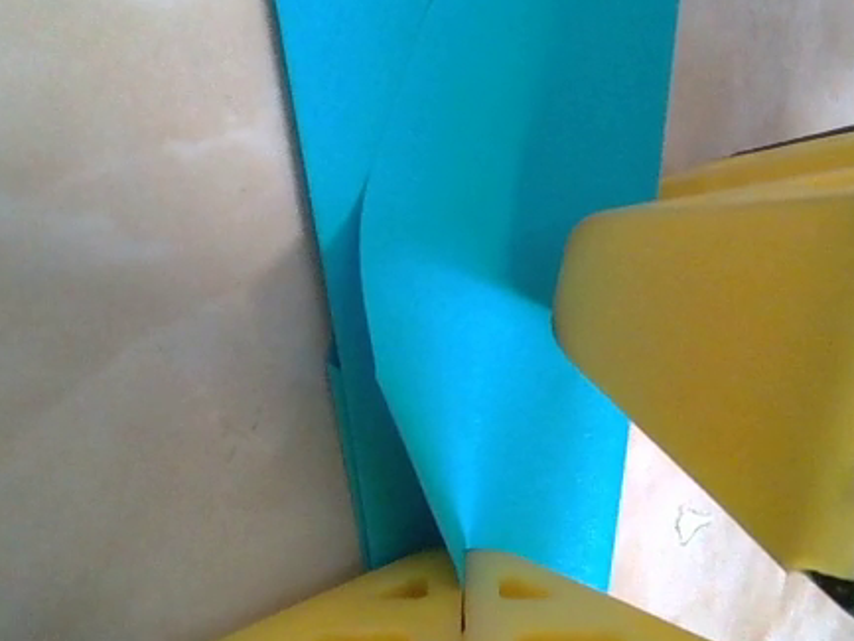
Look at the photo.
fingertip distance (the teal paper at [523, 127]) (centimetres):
6
